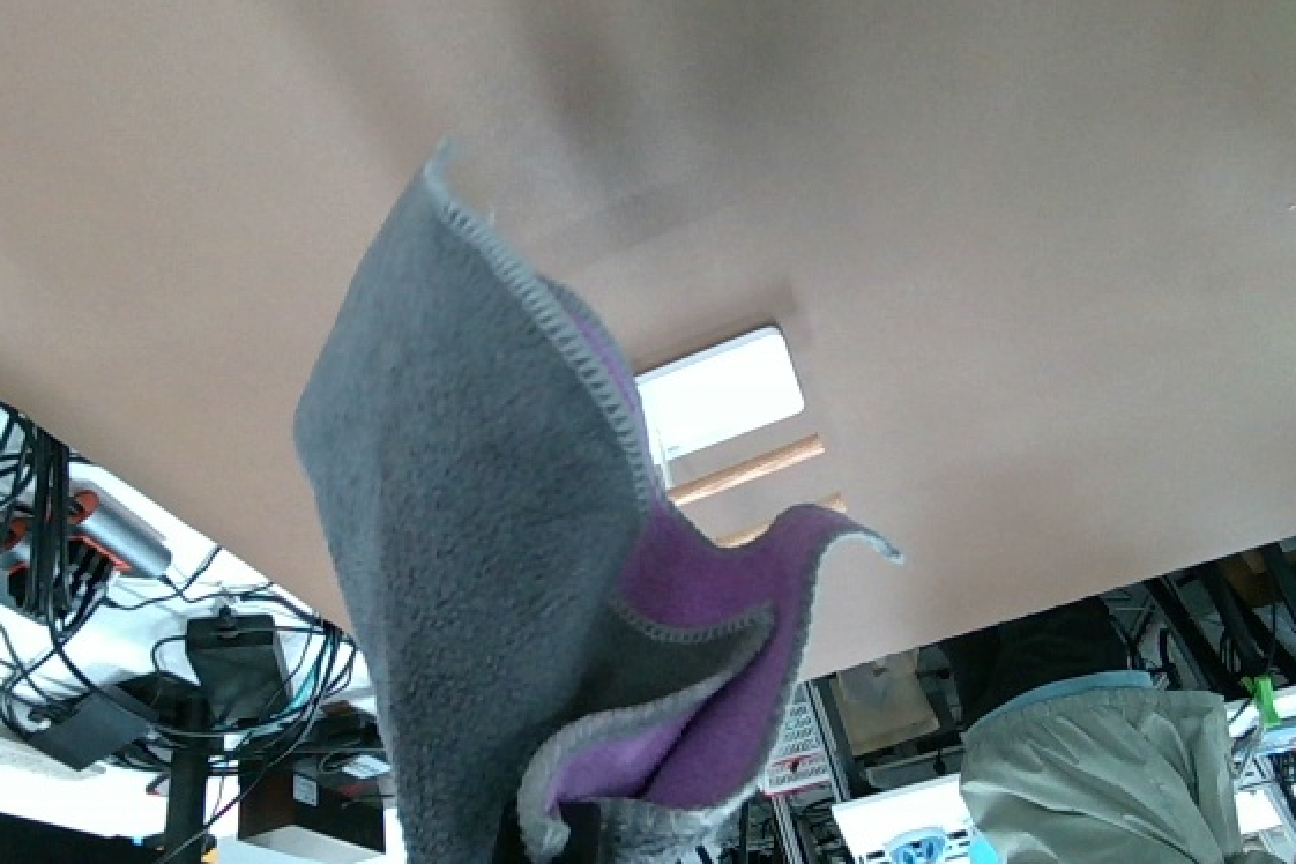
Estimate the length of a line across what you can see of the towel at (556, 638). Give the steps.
Physical size ≈ 12.0 cm
Opposite edges: (294, 422), (747, 795)
Size in the image = √((747 - 294)² + (795 - 422)²) = 587 px
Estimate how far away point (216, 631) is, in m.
0.893
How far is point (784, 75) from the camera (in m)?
0.482
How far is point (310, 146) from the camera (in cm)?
47.0
